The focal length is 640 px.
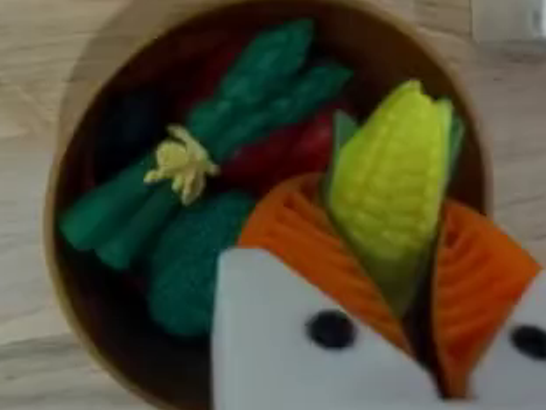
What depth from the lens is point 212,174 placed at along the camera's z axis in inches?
8.42

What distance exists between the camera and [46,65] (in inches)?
10.20

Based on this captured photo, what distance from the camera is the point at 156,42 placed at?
18.0cm

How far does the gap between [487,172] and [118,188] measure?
0.115 meters

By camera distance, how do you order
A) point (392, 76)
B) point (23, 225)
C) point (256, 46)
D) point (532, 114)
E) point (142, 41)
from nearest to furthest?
1. point (142, 41)
2. point (256, 46)
3. point (392, 76)
4. point (23, 225)
5. point (532, 114)

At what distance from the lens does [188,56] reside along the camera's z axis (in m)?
0.241

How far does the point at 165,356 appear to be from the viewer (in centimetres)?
22.0

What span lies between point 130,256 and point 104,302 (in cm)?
2.3

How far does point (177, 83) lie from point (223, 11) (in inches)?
2.25

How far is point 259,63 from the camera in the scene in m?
0.191

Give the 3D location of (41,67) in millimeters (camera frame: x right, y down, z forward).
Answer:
(-98, -58, 259)

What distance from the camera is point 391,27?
0.191 metres

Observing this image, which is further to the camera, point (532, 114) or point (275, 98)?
point (532, 114)

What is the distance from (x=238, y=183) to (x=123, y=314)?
0.060 meters

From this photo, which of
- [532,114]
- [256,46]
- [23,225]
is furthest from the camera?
[532,114]

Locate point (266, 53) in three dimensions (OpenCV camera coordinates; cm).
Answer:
(-0.2, -4.6, 19.1)

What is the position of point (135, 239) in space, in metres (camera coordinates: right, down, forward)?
(-0.043, 0.011, 0.195)

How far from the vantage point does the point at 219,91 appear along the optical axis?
0.197 metres

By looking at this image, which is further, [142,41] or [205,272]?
[205,272]

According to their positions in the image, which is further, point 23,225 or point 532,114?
point 532,114

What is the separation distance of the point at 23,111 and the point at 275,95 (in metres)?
0.123

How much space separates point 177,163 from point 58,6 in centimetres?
11.3

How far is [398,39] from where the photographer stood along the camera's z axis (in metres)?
0.196
